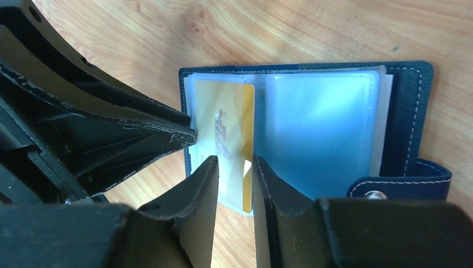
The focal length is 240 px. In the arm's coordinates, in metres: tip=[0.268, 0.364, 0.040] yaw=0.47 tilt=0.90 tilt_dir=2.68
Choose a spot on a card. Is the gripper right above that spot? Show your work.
Card: at (223, 128)
Spot straight below the gripper: (234, 157)
Error right in the image ~ -0.009 m
Error up in the image ~ 0.019 m
Image right, in the arm's axes = (cos(yaw), sin(yaw)) = (cos(0.47), sin(0.47)) = (0.892, 0.453)
Image up, in the arm's axes = (-sin(yaw), cos(yaw)) = (-0.453, 0.892)
Move = error right * image right + error up * image up = -0.009 * (0.892, 0.453) + 0.019 * (-0.453, 0.892) = (-0.017, 0.013) m
Target = tip + move = (0.268, 0.364) + (-0.017, 0.013) = (0.251, 0.377) m
Length of the move = sqrt((-0.017)**2 + 0.013**2) = 0.021 m
Lined up (within 0.02 m)? 0.021 >= 0.02, so no
